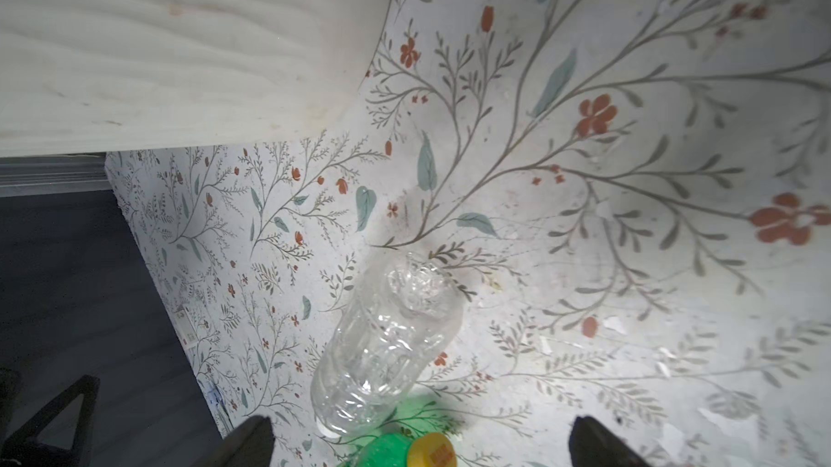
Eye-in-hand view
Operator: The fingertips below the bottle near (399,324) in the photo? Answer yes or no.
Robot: yes
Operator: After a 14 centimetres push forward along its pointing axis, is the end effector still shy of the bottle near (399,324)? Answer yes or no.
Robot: no
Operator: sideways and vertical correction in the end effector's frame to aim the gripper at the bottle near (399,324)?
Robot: left 1.1 centimetres / down 2.0 centimetres
